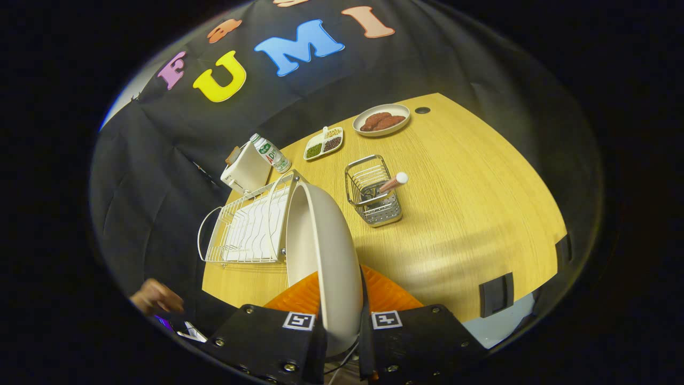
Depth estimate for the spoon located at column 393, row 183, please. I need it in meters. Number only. 0.208
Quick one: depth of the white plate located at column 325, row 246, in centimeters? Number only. 9.3
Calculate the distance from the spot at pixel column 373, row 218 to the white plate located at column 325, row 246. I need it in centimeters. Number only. 22.7
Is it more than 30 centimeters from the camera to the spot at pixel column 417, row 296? No.
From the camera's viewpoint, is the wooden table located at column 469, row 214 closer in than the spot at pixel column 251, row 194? Yes.
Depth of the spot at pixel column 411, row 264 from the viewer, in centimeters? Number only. 24.8
